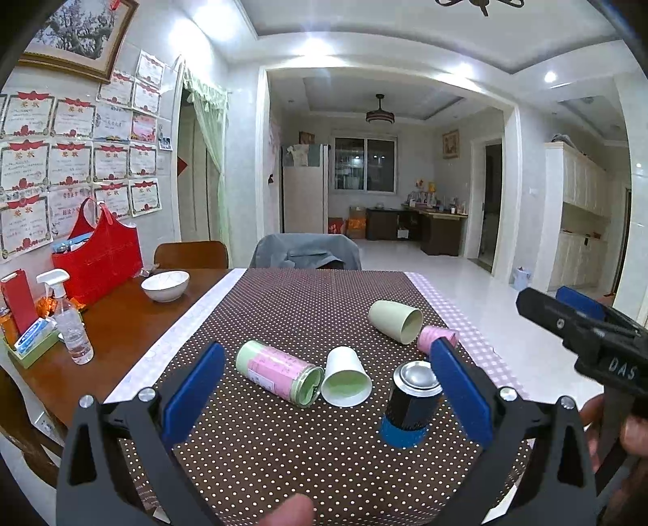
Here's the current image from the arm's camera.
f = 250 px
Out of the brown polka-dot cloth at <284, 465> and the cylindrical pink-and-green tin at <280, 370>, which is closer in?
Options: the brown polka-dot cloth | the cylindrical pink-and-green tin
the brown polka-dot cloth

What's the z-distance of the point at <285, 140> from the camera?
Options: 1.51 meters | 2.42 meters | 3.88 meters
3.88 meters

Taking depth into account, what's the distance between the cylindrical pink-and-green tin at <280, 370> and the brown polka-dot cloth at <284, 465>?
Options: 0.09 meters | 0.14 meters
0.14 meters

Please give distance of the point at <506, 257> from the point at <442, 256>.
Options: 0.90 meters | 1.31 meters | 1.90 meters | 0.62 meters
1.31 meters

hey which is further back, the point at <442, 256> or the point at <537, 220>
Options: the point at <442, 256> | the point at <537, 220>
the point at <442, 256>

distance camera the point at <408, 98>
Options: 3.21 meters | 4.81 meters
3.21 meters

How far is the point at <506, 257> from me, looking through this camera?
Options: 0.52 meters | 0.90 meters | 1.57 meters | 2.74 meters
2.74 meters

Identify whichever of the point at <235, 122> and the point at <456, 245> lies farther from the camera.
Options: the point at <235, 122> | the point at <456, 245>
the point at <456, 245>

